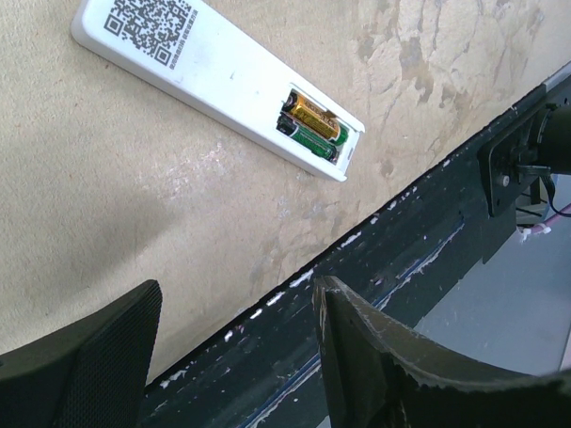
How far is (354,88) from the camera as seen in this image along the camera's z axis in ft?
0.806

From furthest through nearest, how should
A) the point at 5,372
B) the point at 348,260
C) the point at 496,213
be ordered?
1. the point at 496,213
2. the point at 348,260
3. the point at 5,372

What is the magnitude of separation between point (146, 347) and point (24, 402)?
0.219ft

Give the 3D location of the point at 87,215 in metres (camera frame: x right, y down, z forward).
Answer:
(-0.082, 0.001, 0.163)

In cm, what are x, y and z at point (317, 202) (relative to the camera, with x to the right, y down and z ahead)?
(1.9, -0.7, 24.6)

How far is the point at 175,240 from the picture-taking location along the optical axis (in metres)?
0.191

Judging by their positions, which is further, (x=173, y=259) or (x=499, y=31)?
(x=499, y=31)

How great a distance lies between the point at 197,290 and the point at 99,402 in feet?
0.385

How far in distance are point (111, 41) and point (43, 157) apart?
5.1 cm

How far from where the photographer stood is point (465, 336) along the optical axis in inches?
15.72

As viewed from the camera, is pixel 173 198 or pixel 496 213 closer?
pixel 173 198

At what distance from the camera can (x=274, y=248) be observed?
0.760 ft

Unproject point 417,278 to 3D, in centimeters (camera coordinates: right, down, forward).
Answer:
(10.3, 5.1, 32.2)

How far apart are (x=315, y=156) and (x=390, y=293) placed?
0.475ft

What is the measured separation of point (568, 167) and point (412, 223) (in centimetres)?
17.4

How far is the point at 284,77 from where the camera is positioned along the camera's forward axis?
186 millimetres

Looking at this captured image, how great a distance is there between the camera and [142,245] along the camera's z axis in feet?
0.593

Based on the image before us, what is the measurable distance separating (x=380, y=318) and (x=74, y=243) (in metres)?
0.126

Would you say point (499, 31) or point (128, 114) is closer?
point (128, 114)

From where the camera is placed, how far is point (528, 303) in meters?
0.489

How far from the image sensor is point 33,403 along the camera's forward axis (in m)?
0.062

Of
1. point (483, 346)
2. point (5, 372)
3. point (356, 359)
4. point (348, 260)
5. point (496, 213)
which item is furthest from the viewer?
point (483, 346)

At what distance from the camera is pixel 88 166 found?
159mm
